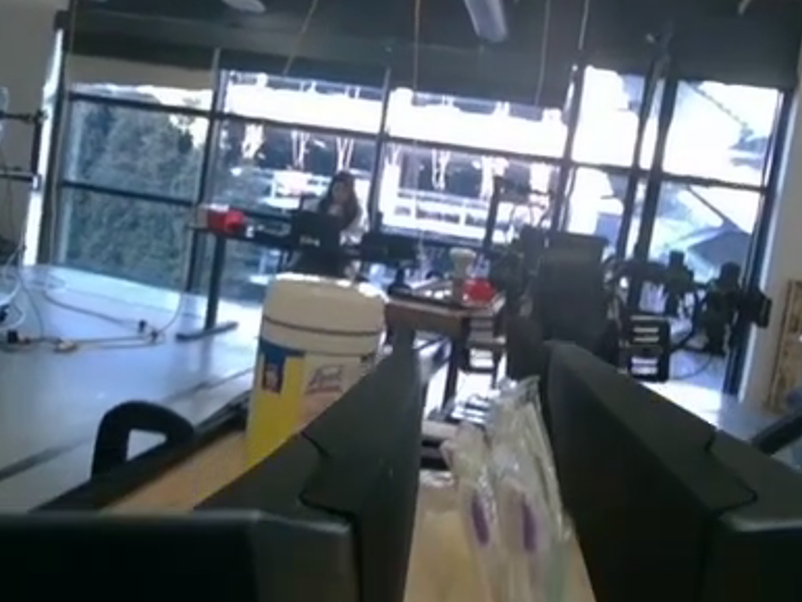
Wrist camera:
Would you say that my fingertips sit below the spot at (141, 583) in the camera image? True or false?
False

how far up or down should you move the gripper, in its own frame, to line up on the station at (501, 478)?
Down: 13.5 centimeters

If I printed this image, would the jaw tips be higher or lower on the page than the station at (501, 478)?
Higher

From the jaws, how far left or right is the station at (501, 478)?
Right: 2.0 centimeters

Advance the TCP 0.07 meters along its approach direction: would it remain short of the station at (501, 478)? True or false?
True

